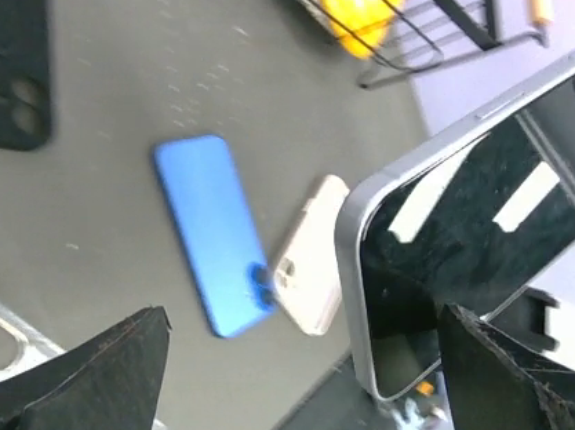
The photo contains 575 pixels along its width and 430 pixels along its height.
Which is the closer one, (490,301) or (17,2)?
(490,301)

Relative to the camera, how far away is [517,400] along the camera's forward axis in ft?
0.297

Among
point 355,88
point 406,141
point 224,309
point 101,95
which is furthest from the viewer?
point 406,141

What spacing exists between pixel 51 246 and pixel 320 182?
28.0 centimetres

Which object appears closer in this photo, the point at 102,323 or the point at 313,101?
the point at 102,323

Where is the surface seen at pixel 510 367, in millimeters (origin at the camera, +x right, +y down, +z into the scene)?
(41, 28, 95)

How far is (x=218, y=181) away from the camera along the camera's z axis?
41.7 centimetres

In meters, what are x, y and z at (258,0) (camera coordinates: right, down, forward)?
(-0.027, -0.199, 0.516)

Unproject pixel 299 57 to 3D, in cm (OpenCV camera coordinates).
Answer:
(1.3, -15.7, 55.0)

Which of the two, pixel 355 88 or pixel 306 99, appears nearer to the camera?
pixel 306 99

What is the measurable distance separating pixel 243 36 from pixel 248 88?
0.049 meters

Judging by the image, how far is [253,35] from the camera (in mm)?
497

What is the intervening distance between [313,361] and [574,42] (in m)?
0.515

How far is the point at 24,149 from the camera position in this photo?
1.013 ft

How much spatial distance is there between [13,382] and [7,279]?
0.224 m

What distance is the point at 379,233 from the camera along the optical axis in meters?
0.115

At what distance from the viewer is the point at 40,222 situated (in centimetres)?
31.1

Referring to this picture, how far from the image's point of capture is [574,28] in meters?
0.663

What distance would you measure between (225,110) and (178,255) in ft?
0.445

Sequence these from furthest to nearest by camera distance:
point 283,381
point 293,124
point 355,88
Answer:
point 355,88 → point 293,124 → point 283,381

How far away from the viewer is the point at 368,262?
11.6cm

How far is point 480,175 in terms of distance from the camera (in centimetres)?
13.3

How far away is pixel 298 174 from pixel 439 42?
0.375 m
